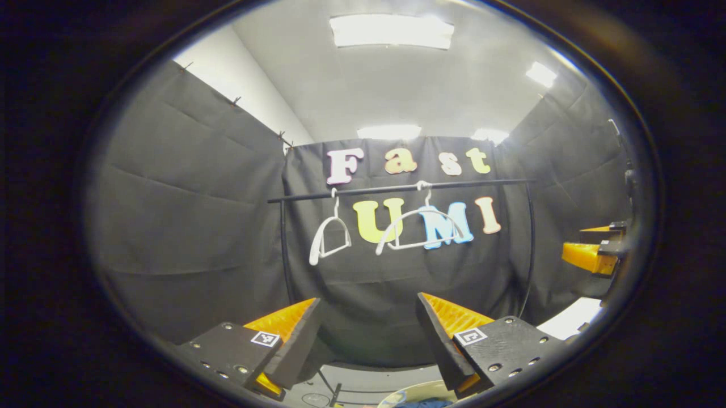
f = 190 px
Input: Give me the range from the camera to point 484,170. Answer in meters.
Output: It's 1.152 m away.
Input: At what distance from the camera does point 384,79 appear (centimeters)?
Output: It's about 171.1 cm away.
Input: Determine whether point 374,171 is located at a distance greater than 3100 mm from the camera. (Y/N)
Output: N
